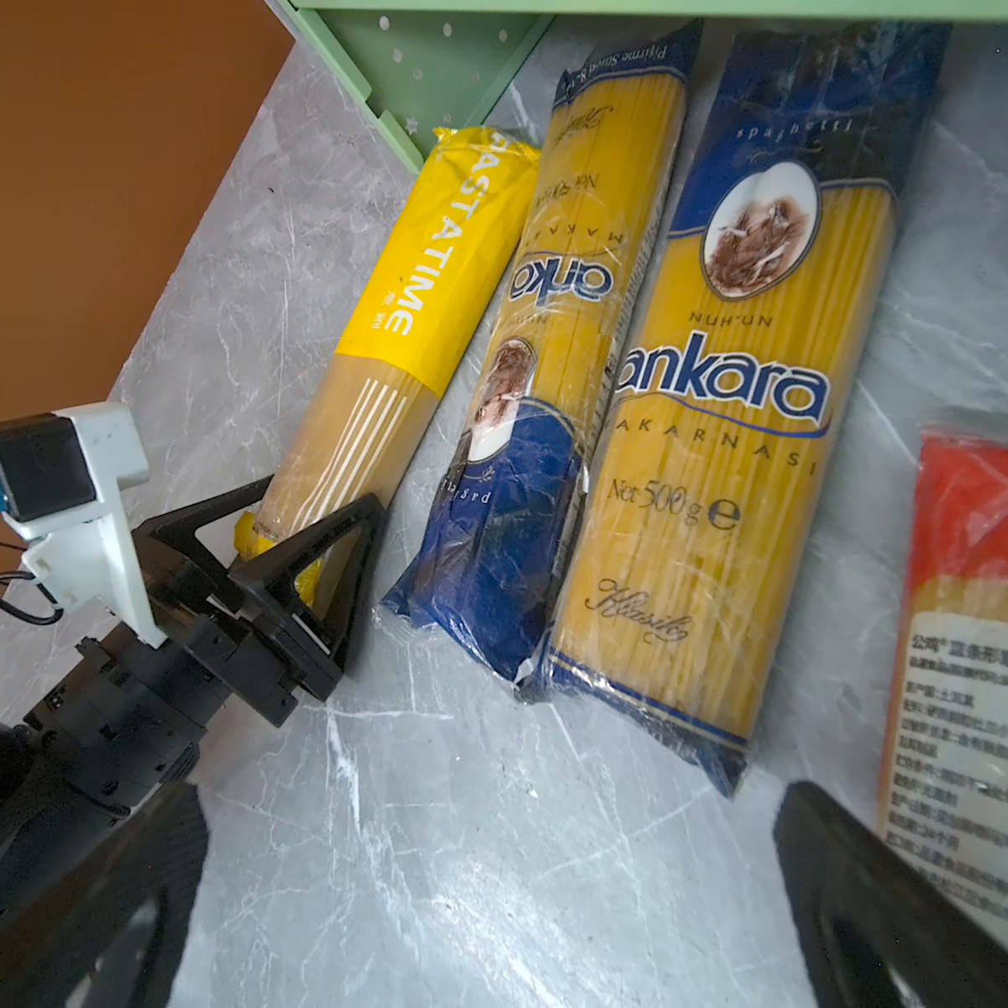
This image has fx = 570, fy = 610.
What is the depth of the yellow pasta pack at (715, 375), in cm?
19.2
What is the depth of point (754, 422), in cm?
18.4
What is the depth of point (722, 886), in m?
0.173
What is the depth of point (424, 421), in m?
0.297
